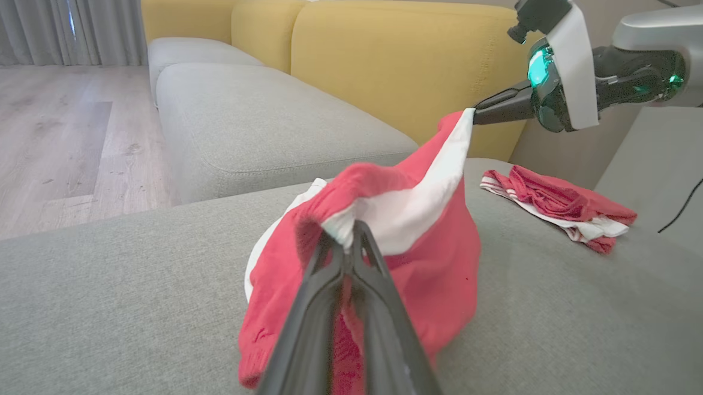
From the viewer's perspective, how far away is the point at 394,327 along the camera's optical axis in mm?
66

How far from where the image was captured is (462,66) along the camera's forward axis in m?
0.719

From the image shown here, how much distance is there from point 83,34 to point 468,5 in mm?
3260

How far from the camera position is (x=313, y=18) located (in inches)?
50.81

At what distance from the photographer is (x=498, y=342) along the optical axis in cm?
23.1

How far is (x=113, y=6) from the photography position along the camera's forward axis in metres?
2.452

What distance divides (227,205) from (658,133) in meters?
1.199

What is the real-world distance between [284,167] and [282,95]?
426mm

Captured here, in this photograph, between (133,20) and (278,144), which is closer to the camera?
(278,144)

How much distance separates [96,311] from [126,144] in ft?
4.503

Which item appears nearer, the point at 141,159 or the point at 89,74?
the point at 141,159

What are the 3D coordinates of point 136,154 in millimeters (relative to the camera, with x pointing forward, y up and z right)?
(1198, 182, -903)

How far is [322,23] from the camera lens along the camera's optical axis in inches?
47.99

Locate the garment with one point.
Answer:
(423, 242)

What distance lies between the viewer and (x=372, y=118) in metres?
0.877

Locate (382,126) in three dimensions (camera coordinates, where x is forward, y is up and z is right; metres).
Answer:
(0.823, 0.198, 0.087)

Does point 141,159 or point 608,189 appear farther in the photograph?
point 141,159

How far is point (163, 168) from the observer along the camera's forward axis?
112.4 cm
